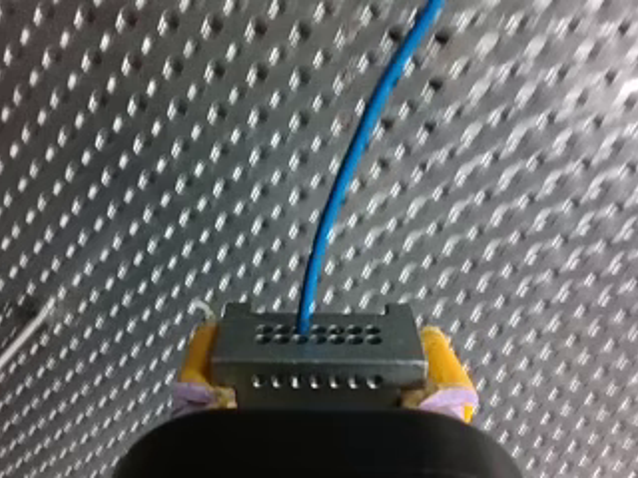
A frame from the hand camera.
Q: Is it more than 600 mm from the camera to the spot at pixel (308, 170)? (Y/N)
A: N
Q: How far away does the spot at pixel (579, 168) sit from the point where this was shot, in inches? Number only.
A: 10.9
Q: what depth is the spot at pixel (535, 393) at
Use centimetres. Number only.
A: 34.6
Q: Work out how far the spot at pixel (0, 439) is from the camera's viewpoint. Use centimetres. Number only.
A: 44.0
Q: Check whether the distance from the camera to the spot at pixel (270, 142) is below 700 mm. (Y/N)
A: Y
